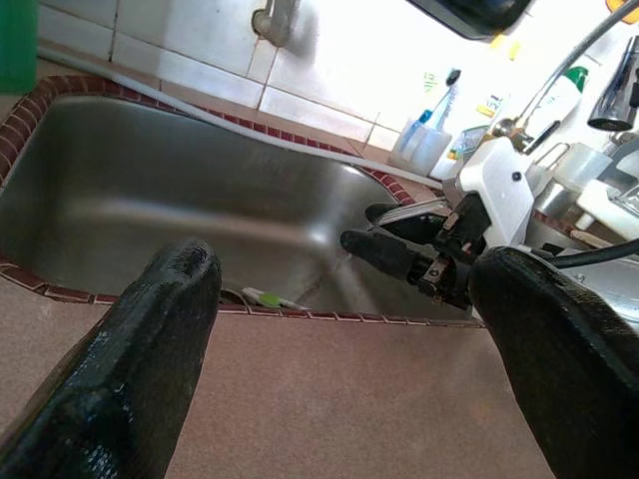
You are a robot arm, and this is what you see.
the spot at pixel (363, 429) camera range: 193 mm
farther of the spot at pixel (434, 52) and the spot at pixel (155, 113): the spot at pixel (434, 52)
3D dist the spot at pixel (168, 22) to the spot at pixel (102, 169): 191 mm
depth at the spot at pixel (593, 302): 71 mm
distance between the spot at pixel (593, 302) and the spot at pixel (155, 113): 462 mm
foreground pick, the spot at pixel (559, 414) vs the spot at pixel (102, 169): the spot at pixel (559, 414)
the spot at pixel (168, 22) camera range: 467 mm
point-to-point distance the spot at pixel (434, 52)–the spot at pixel (559, 414): 638 mm
